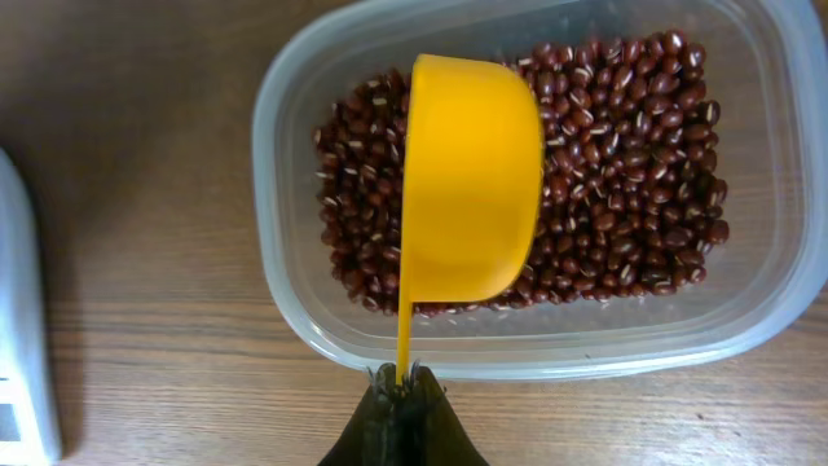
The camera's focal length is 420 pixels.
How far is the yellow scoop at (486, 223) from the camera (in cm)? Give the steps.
True size ≈ 3.2 cm
Opposite edges: (402, 218), (533, 227)
Size in pixels = √((533 − 402)² + (227 − 218)²) = 131 px
Distance = focal length × true size / size in pixels = 420 × 3.2 / 131 = 10.3 cm
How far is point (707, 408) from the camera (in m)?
0.17
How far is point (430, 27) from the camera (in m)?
0.13
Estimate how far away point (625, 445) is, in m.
0.18
